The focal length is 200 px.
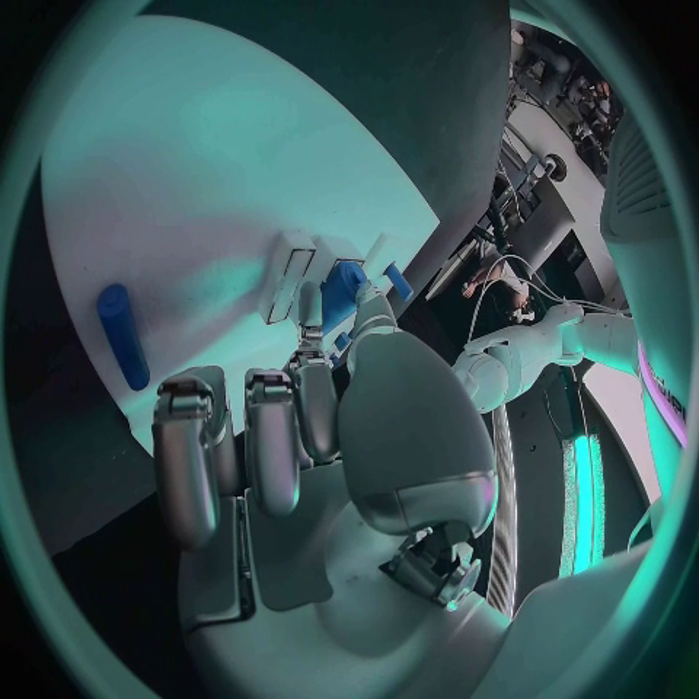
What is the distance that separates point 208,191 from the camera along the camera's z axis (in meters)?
0.056

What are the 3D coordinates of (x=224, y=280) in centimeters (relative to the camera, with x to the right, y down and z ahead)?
(-6.5, -3.0, 9.4)

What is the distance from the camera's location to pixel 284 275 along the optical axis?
0.109 m

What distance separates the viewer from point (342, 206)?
11.6 centimetres

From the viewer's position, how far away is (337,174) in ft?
0.308

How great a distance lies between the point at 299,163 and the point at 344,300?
7.0cm

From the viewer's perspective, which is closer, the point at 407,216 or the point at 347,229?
the point at 347,229

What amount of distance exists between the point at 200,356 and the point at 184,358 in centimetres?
1.3

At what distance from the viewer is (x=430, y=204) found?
0.202 m

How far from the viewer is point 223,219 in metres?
0.070

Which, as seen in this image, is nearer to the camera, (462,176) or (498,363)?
(462,176)

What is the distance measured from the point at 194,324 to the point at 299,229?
77 millimetres

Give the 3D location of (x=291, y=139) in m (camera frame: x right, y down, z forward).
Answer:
(-0.022, -0.072, 0.064)

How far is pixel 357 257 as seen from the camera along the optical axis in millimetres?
143

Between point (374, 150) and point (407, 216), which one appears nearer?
point (374, 150)

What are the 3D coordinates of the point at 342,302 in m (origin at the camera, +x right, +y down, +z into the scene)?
(-0.001, -0.024, 0.125)

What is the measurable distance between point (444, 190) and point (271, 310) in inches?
9.56

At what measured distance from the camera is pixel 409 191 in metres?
0.153

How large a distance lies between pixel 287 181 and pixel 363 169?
0.171 feet

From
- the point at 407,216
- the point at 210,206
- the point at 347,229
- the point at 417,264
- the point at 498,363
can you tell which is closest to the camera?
the point at 210,206

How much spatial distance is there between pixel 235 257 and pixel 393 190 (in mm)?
127

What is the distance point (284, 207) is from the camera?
0.089 m

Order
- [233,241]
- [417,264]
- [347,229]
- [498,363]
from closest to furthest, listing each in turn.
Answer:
[233,241]
[347,229]
[498,363]
[417,264]
